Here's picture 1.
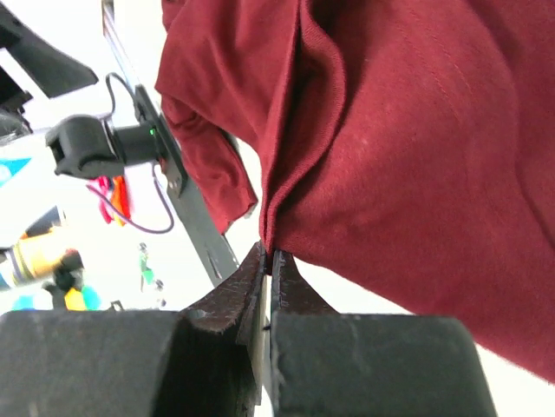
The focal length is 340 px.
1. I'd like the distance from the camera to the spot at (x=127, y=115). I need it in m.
0.679 metres
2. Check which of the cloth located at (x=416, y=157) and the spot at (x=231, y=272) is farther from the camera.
the spot at (x=231, y=272)
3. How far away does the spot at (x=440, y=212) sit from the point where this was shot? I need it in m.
0.163 metres
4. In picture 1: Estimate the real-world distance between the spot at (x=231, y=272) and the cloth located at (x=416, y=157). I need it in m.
0.368 metres
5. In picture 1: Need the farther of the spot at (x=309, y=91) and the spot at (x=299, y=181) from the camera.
the spot at (x=309, y=91)
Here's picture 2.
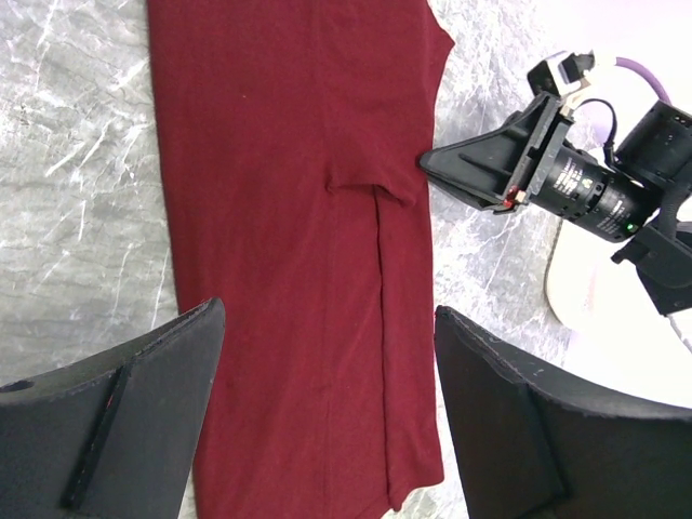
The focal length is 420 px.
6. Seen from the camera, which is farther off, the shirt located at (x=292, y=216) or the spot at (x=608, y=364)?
the spot at (x=608, y=364)
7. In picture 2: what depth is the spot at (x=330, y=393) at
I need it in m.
0.359 metres
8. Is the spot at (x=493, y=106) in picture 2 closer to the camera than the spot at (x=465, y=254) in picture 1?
no
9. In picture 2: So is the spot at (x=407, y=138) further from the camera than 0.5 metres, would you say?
no
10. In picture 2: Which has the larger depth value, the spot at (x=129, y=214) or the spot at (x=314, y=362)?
the spot at (x=314, y=362)
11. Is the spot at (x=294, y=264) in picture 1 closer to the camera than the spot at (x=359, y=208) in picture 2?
yes
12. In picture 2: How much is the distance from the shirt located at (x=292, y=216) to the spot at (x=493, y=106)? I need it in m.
0.332 metres
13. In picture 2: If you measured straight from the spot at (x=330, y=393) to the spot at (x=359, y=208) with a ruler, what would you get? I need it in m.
0.158 metres
